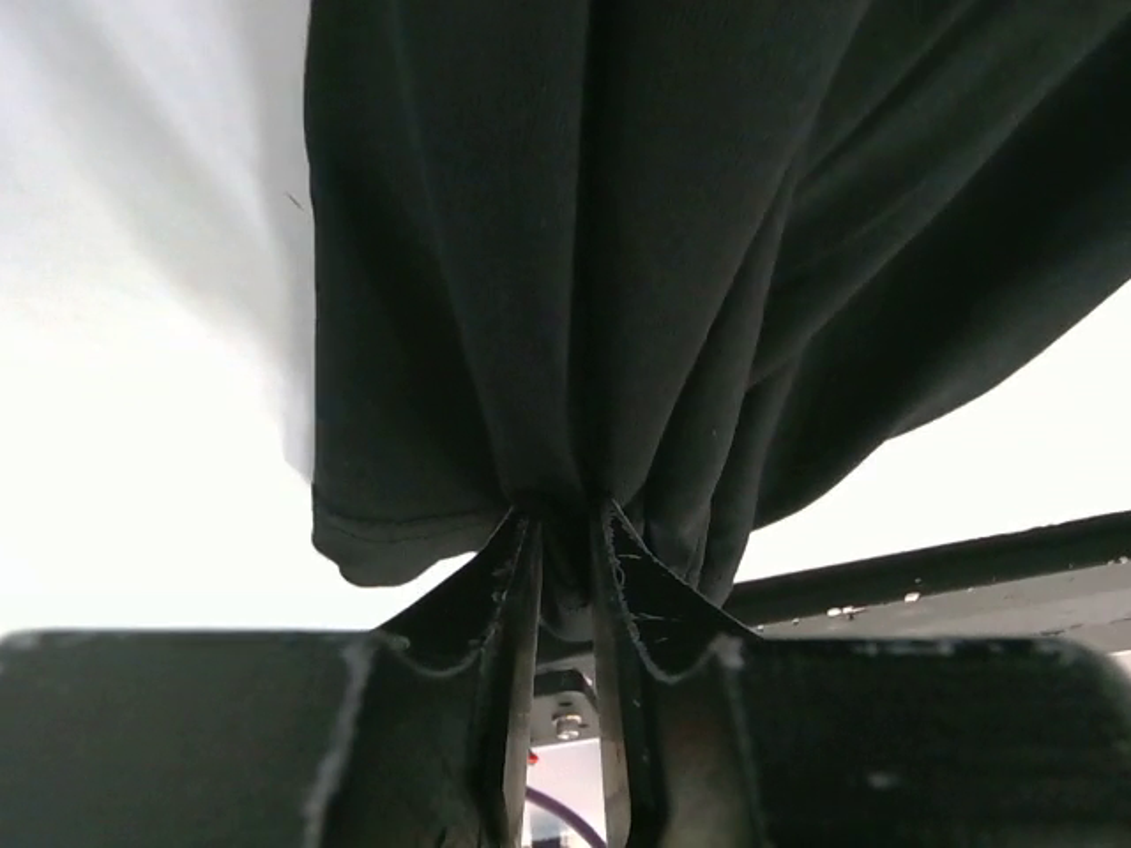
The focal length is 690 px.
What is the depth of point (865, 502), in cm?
20.1
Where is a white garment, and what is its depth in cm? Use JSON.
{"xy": [159, 290], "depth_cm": 11.5}
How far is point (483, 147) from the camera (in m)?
0.091
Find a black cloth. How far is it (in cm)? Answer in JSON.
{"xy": [658, 255], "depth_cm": 10.5}
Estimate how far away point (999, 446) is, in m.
0.184
